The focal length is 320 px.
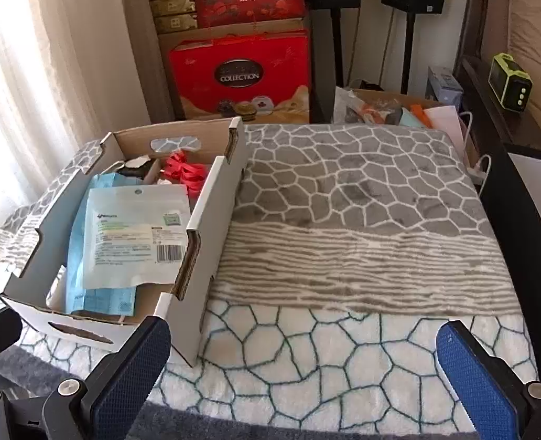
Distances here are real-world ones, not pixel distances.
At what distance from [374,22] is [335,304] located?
3.330 feet

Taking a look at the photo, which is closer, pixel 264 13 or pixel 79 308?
pixel 79 308

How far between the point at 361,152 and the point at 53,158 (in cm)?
56.9

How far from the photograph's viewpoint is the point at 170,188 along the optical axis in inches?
12.57

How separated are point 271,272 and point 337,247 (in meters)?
0.064

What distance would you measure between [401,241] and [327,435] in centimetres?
18.2

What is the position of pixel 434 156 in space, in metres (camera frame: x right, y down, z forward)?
(0.207, -0.082, 0.367)

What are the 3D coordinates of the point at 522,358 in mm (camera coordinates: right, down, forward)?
(192, 108, 175)

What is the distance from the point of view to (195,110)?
2.578 ft

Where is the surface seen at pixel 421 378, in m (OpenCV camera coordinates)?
(0.102, 0.110, 0.187)

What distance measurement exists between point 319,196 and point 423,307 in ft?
0.517

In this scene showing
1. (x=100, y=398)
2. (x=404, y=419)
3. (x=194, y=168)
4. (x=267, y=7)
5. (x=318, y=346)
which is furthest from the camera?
(x=267, y=7)

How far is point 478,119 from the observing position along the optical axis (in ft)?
2.101

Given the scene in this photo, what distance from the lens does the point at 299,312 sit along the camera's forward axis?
240mm

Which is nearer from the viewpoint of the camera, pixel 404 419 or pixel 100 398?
pixel 100 398

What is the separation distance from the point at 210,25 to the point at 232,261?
690 mm

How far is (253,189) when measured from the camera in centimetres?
35.2

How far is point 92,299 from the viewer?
235mm

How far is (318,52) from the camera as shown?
3.215 ft

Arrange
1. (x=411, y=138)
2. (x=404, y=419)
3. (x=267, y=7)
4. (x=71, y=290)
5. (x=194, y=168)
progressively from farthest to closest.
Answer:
(x=267, y=7) > (x=411, y=138) > (x=194, y=168) > (x=71, y=290) > (x=404, y=419)

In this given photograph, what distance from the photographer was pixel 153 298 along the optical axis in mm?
257

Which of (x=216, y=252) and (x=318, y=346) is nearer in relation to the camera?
(x=318, y=346)

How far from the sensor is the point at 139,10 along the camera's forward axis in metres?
0.650
